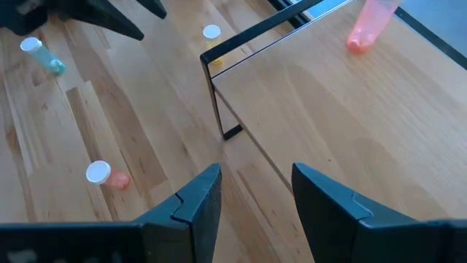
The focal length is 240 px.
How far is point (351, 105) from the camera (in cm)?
20.8
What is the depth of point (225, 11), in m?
0.46
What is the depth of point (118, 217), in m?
0.32
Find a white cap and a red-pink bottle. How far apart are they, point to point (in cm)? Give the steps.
White cap: pixel (98, 172), depth ~ 27.8 cm
Red-pink bottle: pixel (363, 28), depth ~ 20.6 cm
Offset in the image plane ~ 30.9 cm
Depth offset = 27.8 - 20.6 = 7.2 cm
Total distance = sqrt(offset in the image plane**2 + depth offset**2) = sqrt(30.9**2 + 7.2**2) = 31.7 cm
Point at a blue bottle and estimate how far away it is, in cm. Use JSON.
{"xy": [31, 46], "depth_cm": 36.1}
